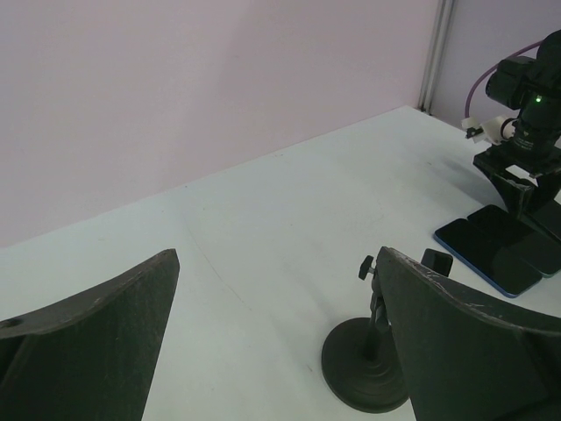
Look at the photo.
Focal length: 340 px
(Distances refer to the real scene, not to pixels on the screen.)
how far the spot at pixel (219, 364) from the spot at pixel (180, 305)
4.5 in
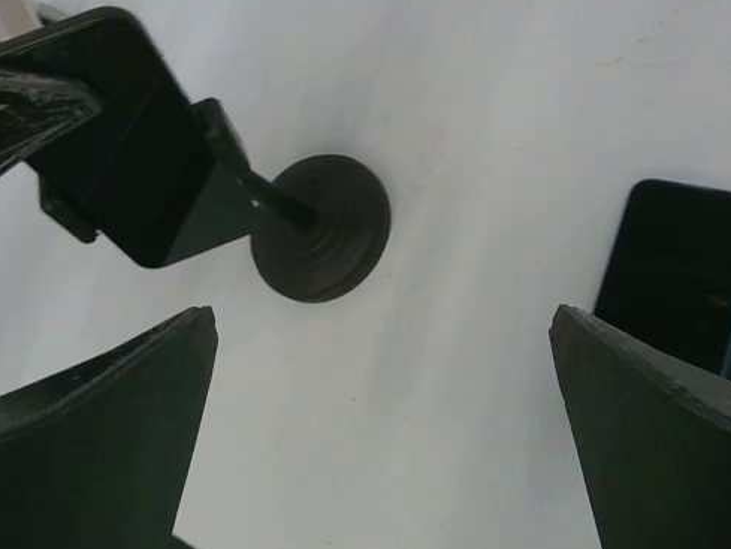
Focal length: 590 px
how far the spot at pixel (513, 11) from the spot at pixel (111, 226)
12.1 in
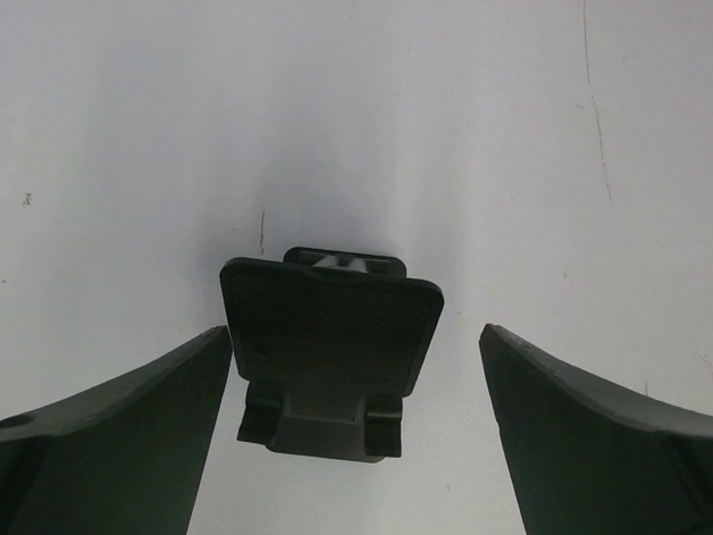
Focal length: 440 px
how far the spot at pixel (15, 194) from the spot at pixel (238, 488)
8.6 in
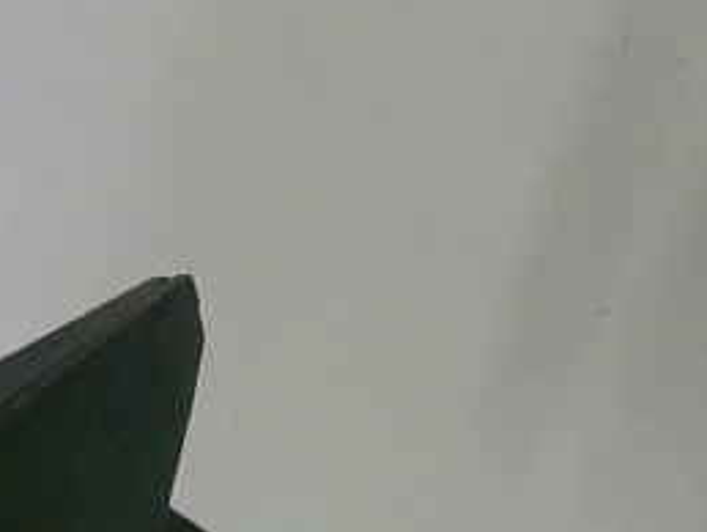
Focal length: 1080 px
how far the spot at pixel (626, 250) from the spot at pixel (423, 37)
4.6 in
